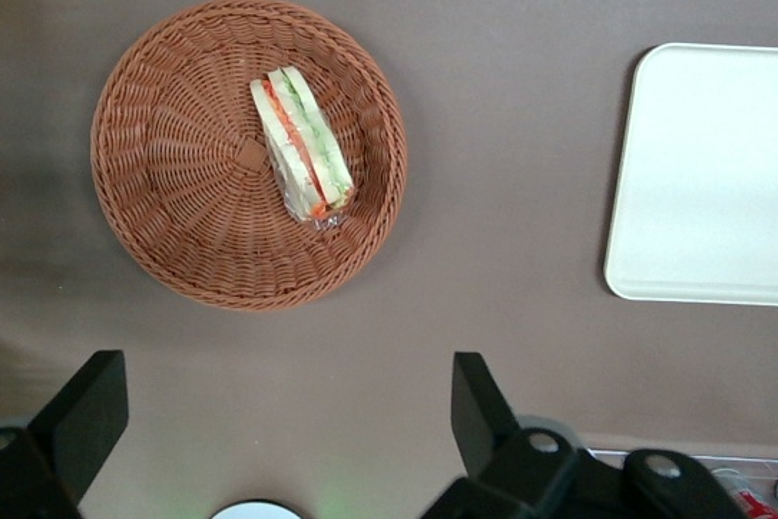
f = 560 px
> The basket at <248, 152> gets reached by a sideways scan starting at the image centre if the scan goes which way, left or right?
Left.
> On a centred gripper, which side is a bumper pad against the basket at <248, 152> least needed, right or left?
Right.
